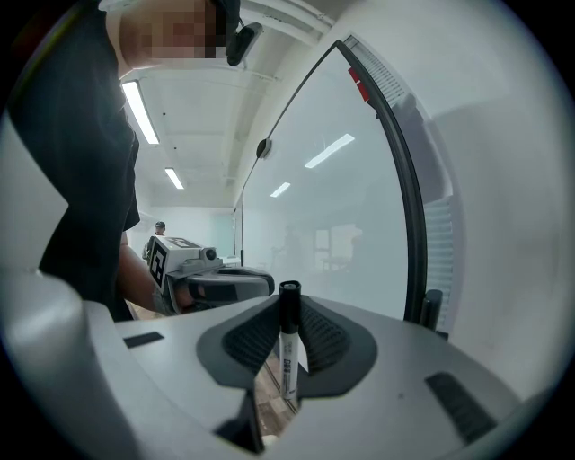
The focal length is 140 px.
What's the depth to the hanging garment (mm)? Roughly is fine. No hanging garment visible
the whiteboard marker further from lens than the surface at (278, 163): No
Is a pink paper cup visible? No
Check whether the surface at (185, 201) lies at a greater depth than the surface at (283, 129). Yes
